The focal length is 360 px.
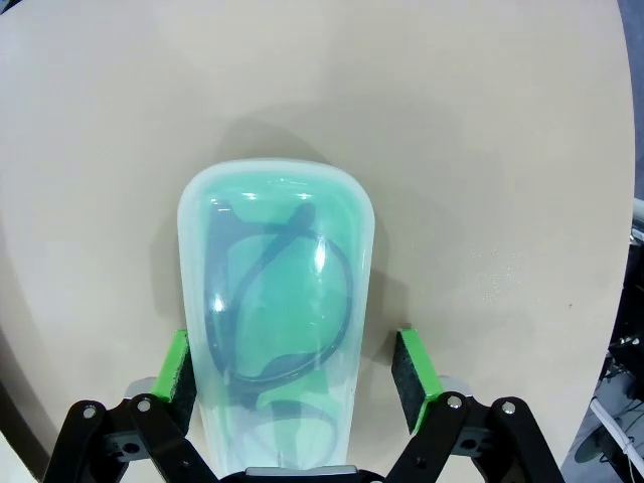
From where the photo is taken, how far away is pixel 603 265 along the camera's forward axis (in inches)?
5.77

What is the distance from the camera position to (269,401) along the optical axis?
12.5cm

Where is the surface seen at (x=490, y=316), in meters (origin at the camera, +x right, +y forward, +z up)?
(0.076, 0.152, -0.031)

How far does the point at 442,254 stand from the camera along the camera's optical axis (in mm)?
141

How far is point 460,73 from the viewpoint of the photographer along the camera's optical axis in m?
0.119

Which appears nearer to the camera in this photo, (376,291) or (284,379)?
(284,379)

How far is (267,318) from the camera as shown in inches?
4.58

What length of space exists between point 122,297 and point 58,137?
7.5cm

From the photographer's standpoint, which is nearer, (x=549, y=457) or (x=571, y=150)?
(x=549, y=457)

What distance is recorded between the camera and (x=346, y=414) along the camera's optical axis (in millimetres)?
133

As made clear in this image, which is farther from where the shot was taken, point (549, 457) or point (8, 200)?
point (8, 200)

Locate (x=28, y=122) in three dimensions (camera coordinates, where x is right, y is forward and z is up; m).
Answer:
(-0.129, 0.115, 0.055)

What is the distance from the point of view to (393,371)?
0.478 feet

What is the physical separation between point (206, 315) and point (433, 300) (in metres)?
0.091

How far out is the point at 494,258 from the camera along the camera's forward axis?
14.3 centimetres

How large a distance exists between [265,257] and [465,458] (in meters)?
0.178

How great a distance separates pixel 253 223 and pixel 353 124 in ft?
0.168

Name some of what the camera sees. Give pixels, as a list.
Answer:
- mint-green glasses case [277, 281]
